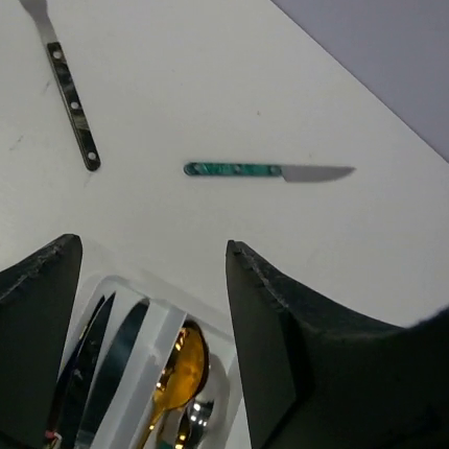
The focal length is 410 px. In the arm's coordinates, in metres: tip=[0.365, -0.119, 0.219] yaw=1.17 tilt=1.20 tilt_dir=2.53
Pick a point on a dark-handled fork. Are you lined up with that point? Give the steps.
Dark-handled fork: pixel (62, 81)
Where the gripper would land if lowered vertically: (37, 280)
Gap right in the image ~ 0.003 m
Gap up in the image ~ 0.167 m
Image right, in the arm's axes = (cos(yaw), sin(yaw)) = (cos(1.17), sin(1.17)) = (0.390, 0.921)
Image up, in the arm's axes = (-sin(yaw), cos(yaw)) = (-0.921, 0.390)
Move = gap right * image right + gap up * image up = 0.003 * (0.390, 0.921) + 0.167 * (-0.921, 0.390) = (-0.153, 0.068) m
Target = tip + move = (0.365, -0.119) + (-0.153, 0.068) = (0.212, -0.051) m
Length of the move = sqrt((-0.153)**2 + 0.068**2) = 0.167 m
Lined up (within 0.02 m)? 0.167 >= 0.02, so no
